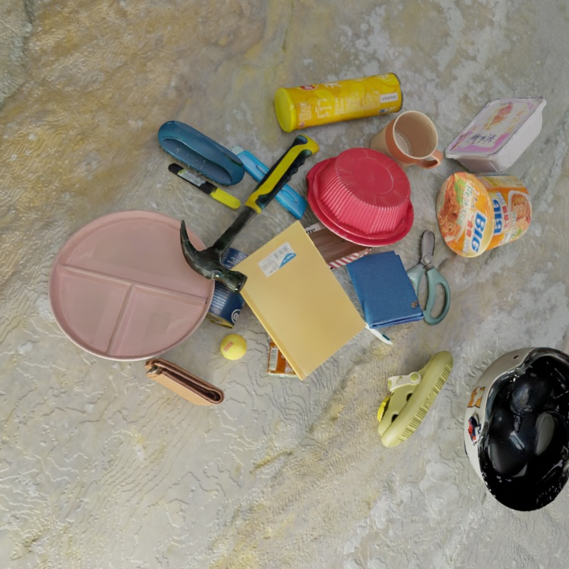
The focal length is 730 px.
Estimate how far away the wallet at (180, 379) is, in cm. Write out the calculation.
Edges: (146, 362), (220, 403)
Actual size across the view: about 12.2 cm
Size in pixels = sqrt((220 - 146)^2 + (403 - 362)^2) = 85 px
Depth = focal length * actual size / size in pixels = 730 * 12.2 / 85 = 104.8 cm
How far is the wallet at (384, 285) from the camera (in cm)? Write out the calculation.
Edges: (371, 254), (396, 325)
Actual size across the view: about 12.7 cm
Size in pixels = sqrt((396 - 371)^2 + (325 - 254)^2) = 75 px
Depth = focal length * actual size / size in pixels = 730 * 12.7 / 75 = 123.6 cm
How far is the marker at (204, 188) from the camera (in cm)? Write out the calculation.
Edges: (169, 164), (239, 208)
Actual size across the view: about 13.0 cm
Size in pixels = sqrt((239 - 169)^2 + (208 - 164)^2) = 83 px
Depth = focal length * actual size / size in pixels = 730 * 13.0 / 83 = 114.3 cm
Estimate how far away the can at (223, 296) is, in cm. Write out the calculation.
Edges: (241, 251), (222, 326)
Actual size across the view: about 11.8 cm
Size in pixels = sqrt((241 - 222)^2 + (326 - 251)^2) = 77 px
Depth = focal length * actual size / size in pixels = 730 * 11.8 / 77 = 111.9 cm
